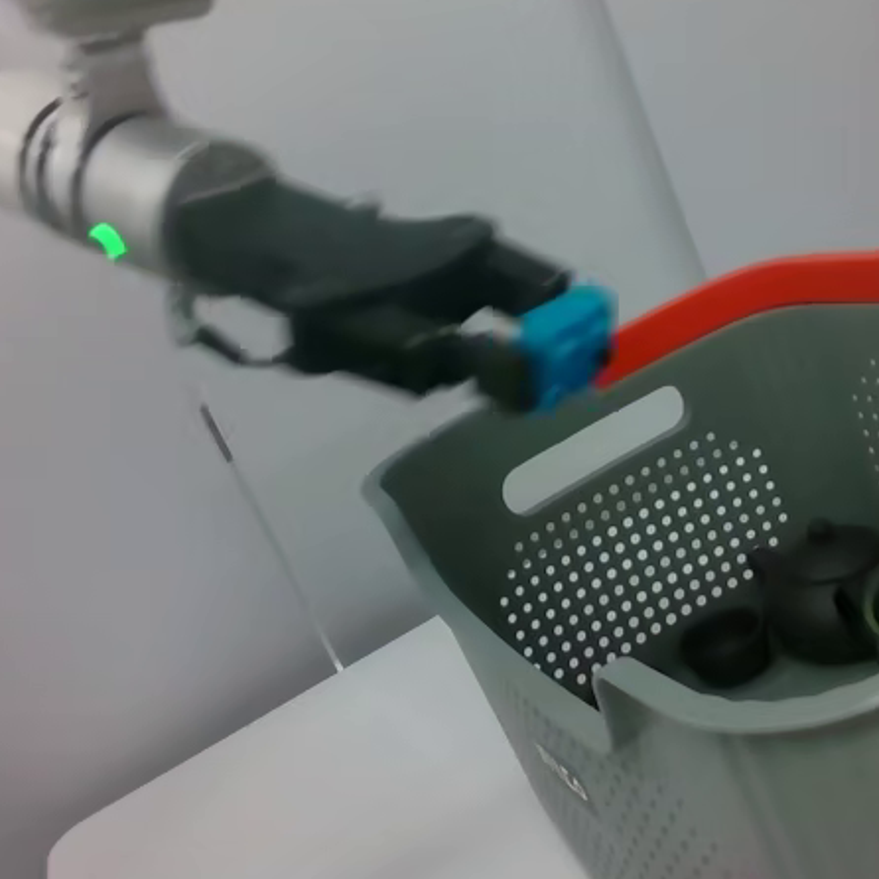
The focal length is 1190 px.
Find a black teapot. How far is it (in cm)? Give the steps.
Location: (814, 580)
Edge pixels: (798, 657), (829, 522)
Apparent span = √((829 - 798)² + (657 - 522)²) = 139 px
Physical span ≈ 7.0 cm
Depth = focal length · physical span / apparent span = 1190 · 7.0 / 139 = 59.9 cm
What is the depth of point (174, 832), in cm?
74.2
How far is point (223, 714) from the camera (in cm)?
86.7
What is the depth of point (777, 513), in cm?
64.5
